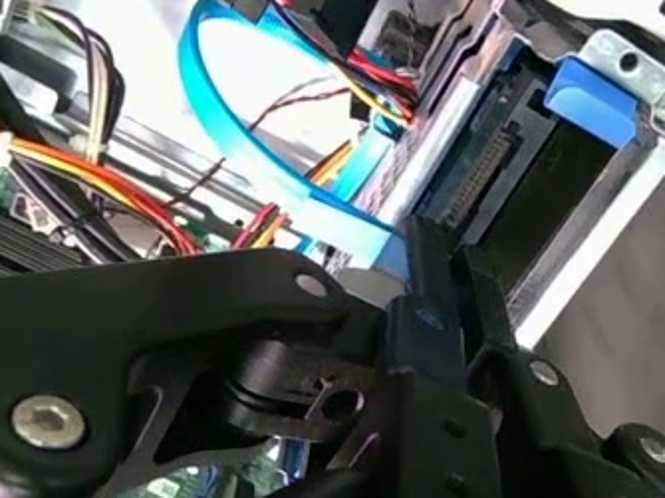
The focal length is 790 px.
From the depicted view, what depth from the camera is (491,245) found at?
16.2cm

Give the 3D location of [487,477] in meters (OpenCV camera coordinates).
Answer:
(0.017, 0.025, 0.084)

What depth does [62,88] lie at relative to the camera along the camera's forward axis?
0.308 meters

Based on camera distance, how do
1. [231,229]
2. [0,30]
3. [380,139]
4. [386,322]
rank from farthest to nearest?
1. [231,229]
2. [0,30]
3. [380,139]
4. [386,322]

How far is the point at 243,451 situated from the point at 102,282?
0.034 meters

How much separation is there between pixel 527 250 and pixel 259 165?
0.188 ft

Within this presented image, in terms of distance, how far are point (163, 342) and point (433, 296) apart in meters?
0.055

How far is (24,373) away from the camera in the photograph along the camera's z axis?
0.075 metres

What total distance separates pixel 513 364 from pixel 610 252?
19.3 cm

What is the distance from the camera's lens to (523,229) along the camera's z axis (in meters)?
0.160

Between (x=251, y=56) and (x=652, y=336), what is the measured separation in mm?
175

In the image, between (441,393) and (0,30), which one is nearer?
(441,393)

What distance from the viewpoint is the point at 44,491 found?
66 mm

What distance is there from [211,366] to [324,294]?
0.80 inches

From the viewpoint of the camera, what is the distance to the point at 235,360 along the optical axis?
0.104 meters

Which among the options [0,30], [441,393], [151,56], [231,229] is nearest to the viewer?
[441,393]

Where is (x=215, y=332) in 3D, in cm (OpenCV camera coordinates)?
(-1.4, 1.0, 9.5)

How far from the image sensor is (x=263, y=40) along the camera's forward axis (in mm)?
299

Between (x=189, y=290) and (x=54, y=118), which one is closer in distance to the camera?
(x=189, y=290)

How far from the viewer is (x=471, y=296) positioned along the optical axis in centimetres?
13.6

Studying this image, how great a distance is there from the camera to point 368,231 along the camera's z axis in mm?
154

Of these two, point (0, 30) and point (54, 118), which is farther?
point (54, 118)

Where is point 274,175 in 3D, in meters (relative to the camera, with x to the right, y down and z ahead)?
(-0.011, -0.014, 0.152)
